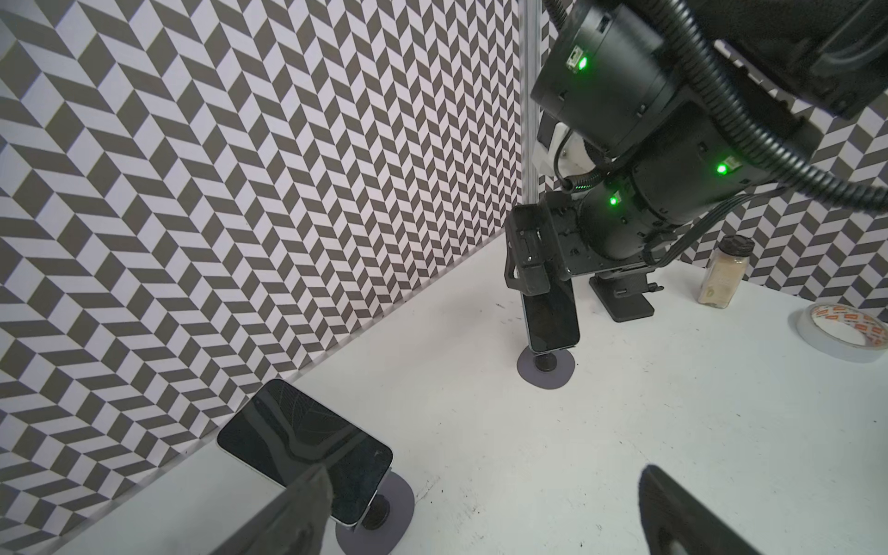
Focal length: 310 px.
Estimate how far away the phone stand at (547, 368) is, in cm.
45.4
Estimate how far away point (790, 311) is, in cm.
49.5
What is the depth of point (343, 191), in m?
0.494
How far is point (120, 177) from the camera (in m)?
0.321
